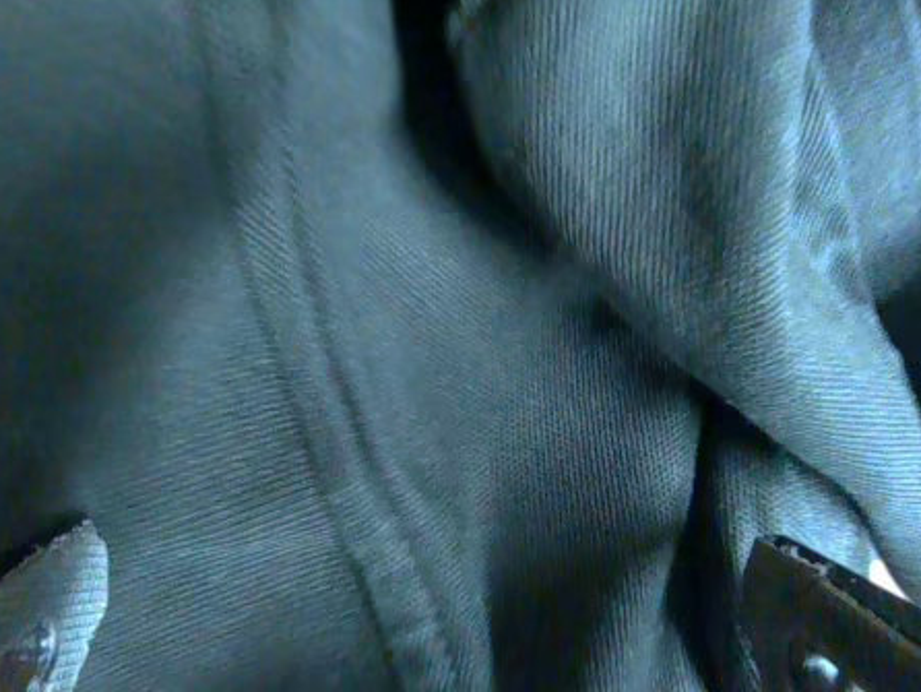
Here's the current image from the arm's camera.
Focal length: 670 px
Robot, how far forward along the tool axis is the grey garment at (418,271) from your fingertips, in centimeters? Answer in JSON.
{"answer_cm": 3.5}
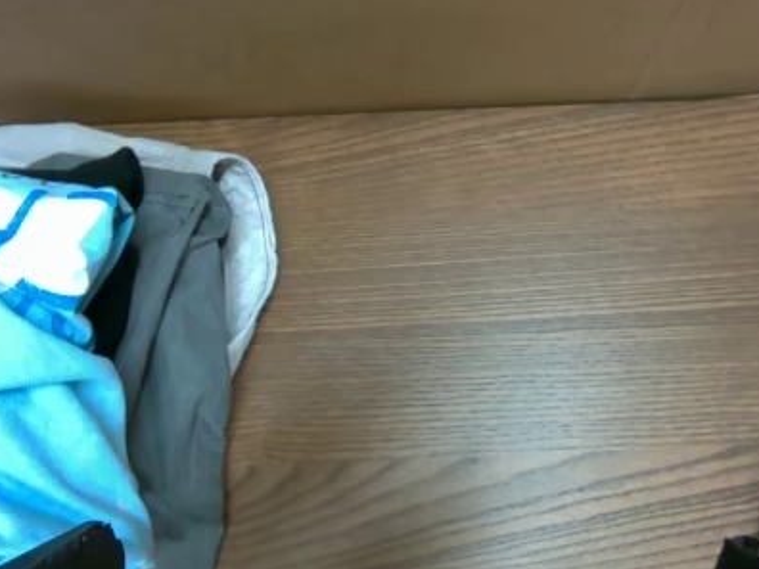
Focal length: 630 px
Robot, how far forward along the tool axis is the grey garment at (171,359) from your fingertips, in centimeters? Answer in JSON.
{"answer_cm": 23.0}
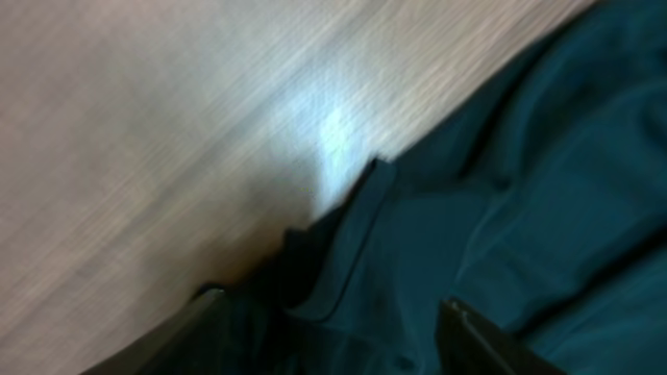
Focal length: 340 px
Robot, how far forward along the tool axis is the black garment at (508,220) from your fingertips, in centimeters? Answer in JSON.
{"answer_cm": 12.0}
